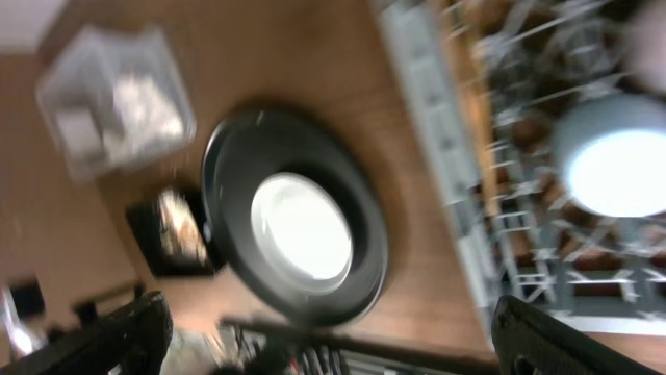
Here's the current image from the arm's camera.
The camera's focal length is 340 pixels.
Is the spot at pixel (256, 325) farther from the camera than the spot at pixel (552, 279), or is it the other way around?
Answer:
The spot at pixel (256, 325)
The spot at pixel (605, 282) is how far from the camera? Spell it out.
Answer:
Three hundred ten millimetres
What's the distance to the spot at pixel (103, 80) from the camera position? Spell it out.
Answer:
Six hundred twenty-seven millimetres
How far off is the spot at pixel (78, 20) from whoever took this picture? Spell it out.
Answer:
Six hundred ninety-eight millimetres
